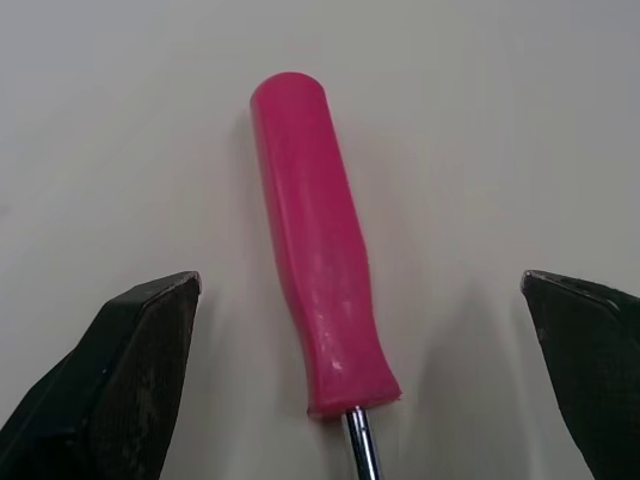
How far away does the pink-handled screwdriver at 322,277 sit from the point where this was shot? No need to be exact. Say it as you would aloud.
four inches
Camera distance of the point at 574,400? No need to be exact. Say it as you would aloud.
three inches
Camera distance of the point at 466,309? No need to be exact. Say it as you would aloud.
five inches
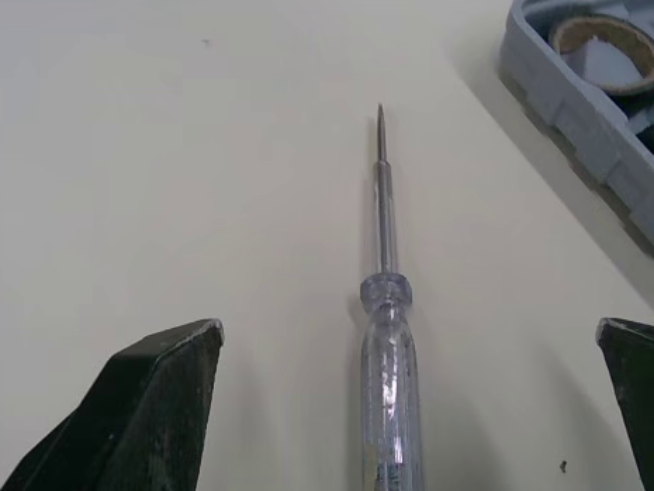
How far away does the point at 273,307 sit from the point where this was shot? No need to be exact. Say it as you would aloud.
five inches
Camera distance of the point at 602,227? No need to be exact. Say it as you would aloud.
six inches
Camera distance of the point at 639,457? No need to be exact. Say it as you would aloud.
three inches
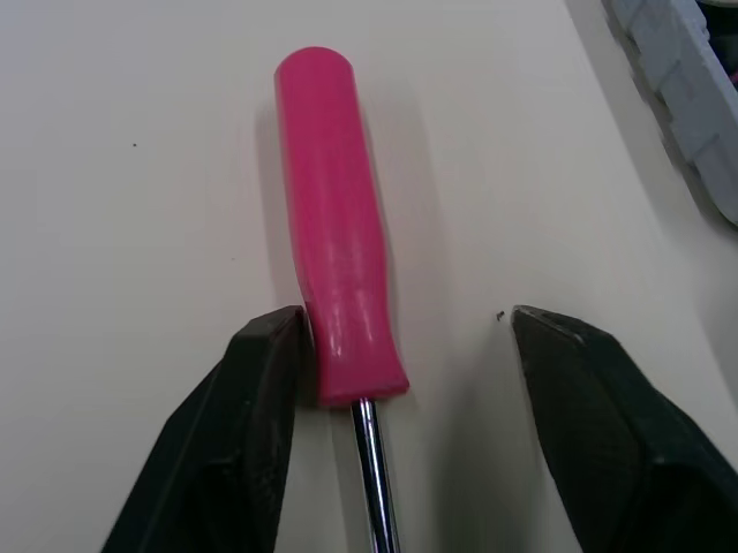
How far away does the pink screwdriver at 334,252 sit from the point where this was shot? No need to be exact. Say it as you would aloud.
four inches
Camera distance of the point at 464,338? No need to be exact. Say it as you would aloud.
four inches
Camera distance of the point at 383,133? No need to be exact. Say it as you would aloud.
five inches
